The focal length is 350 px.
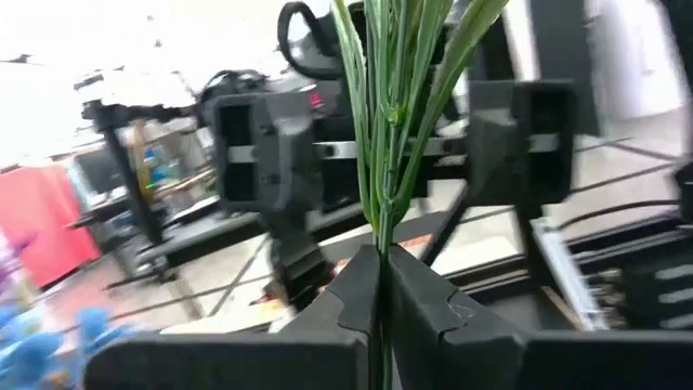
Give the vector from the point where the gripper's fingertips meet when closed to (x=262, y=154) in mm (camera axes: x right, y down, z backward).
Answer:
(-53, -41, -65)

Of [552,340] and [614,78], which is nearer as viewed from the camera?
[552,340]

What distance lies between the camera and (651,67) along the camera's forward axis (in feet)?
10.11

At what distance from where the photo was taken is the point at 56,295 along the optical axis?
4.29m

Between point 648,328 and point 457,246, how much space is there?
29.7 cm

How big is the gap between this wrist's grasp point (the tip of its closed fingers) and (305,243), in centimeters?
44.6

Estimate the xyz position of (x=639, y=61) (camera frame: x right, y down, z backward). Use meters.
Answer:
(2.602, -1.230, -3.112)

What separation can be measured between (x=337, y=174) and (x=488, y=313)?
0.14 meters

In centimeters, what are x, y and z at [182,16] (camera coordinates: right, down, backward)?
(-138.7, -150.6, -288.3)

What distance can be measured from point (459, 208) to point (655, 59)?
3.81 m

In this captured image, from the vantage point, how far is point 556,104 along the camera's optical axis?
0.17 meters

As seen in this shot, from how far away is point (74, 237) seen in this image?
13.834ft

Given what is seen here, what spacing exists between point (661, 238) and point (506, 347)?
0.62 metres

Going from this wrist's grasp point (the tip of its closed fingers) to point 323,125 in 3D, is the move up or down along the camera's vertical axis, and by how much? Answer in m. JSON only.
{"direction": "up", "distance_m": 0.059}

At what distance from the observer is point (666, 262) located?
0.48m

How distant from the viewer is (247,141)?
0.19 metres

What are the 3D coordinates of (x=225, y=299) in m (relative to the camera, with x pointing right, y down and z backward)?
(-0.996, 0.815, -2.813)

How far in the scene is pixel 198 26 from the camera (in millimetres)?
2917

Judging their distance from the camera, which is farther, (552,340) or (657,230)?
(657,230)

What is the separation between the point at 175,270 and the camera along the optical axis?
954 millimetres

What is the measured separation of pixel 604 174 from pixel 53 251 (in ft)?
18.77

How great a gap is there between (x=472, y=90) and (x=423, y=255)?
14.68 inches

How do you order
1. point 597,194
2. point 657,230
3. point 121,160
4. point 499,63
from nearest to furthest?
point 499,63
point 657,230
point 121,160
point 597,194

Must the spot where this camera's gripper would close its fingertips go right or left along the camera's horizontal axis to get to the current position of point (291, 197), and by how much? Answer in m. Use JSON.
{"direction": "left", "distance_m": 0.038}

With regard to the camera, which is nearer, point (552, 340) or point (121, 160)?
point (552, 340)

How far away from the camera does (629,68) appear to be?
3.17 m

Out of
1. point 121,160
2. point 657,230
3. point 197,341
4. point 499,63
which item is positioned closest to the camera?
point 197,341
